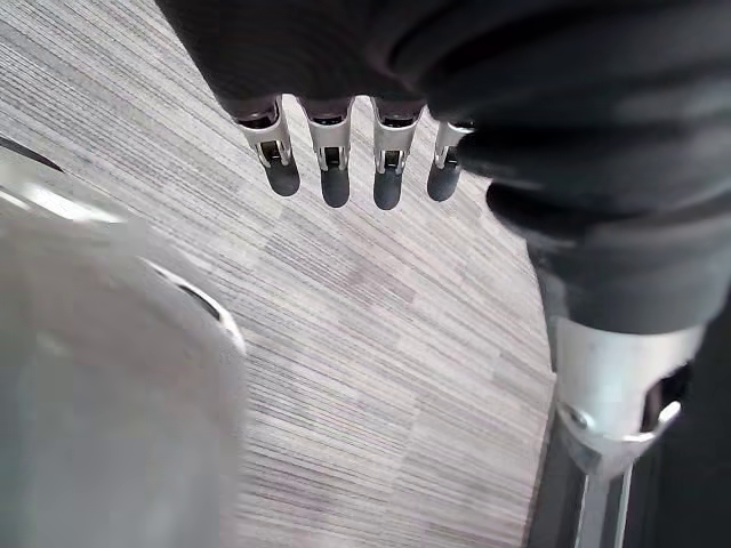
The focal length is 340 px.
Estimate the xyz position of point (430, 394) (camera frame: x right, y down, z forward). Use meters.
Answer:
(0.119, 0.244, 0.774)

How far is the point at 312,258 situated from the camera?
0.65 meters

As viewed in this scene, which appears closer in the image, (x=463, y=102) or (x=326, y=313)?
(x=463, y=102)

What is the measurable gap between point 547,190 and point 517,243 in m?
1.02

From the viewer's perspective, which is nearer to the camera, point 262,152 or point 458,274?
point 262,152

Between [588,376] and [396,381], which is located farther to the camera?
[396,381]

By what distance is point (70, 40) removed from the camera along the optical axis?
1.569 ft

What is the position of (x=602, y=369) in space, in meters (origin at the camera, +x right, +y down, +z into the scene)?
(0.051, 0.019, 0.079)

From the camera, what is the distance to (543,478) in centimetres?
94.5

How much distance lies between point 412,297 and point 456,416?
29.7 centimetres

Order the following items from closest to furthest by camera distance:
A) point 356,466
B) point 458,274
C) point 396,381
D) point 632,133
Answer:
point 632,133 < point 356,466 < point 396,381 < point 458,274

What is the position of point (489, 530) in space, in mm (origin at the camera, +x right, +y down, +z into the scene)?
(266, 578, 824)

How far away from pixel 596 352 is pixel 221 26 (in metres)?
0.10

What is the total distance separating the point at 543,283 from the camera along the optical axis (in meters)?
0.08

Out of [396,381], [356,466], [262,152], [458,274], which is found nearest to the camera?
[262,152]

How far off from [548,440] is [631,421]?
1068 millimetres

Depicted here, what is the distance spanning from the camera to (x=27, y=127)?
445mm

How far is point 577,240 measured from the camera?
61 mm

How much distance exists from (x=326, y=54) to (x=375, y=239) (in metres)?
0.67

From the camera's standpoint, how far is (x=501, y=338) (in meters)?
0.92

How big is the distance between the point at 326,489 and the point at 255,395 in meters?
0.22

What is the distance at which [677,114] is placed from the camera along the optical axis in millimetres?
46

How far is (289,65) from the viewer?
0.07 m
